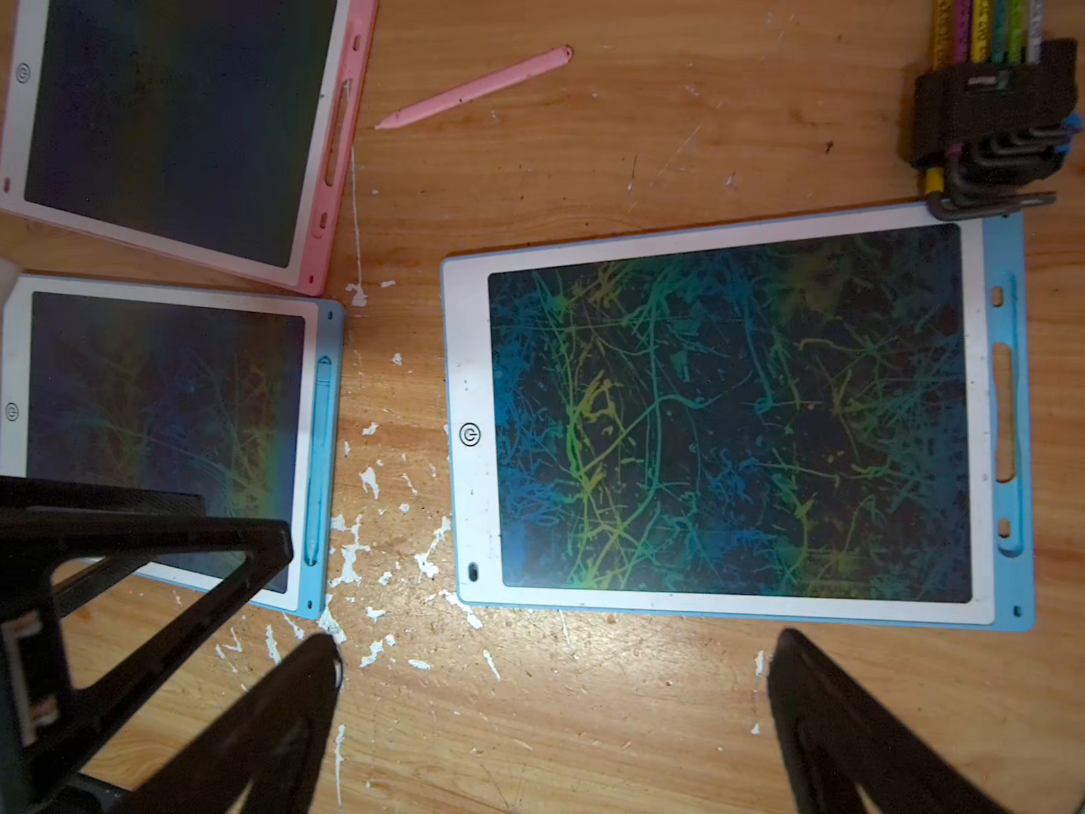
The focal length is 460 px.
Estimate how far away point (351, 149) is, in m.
0.282
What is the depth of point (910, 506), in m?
0.219
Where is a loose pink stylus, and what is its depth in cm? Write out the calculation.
Location: (475, 89)
Opposite edges: (376, 129), (572, 51)
Size in the image = sqrt((572 - 376)**2 + (129 - 51)**2) = 211 px
Actual size ~ 12.3 cm
Distance from the camera = focal length * actual size / size in the image = 460 * 12.3 / 211 = 26.8 cm
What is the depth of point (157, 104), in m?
0.311
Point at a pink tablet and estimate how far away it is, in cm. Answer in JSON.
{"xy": [177, 127], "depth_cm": 30.8}
